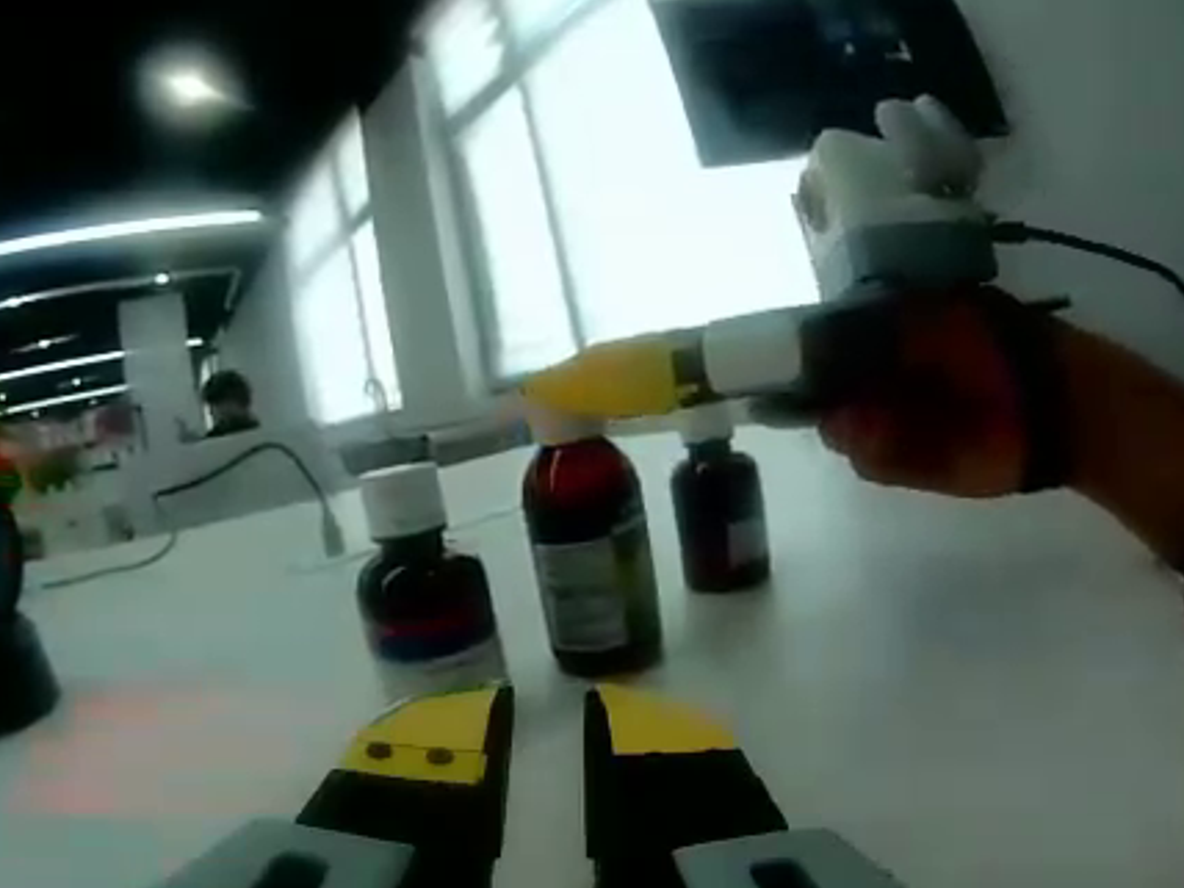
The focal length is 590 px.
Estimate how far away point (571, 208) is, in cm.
198.0
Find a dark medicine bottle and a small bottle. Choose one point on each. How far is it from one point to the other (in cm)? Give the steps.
Dark medicine bottle: pixel (582, 488), depth ≈ 22.1 cm
Small bottle: pixel (717, 493), depth ≈ 27.7 cm
Difference in the image plane ≈ 7.3 cm
Depth difference = 27.7 - 22.1 = 5.6 cm
Total distance = √(difference in the image plane² + depth difference²) = √(7.3² + 5.6²) = 9.2 cm
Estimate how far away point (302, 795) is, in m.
0.156
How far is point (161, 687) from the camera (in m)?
0.248
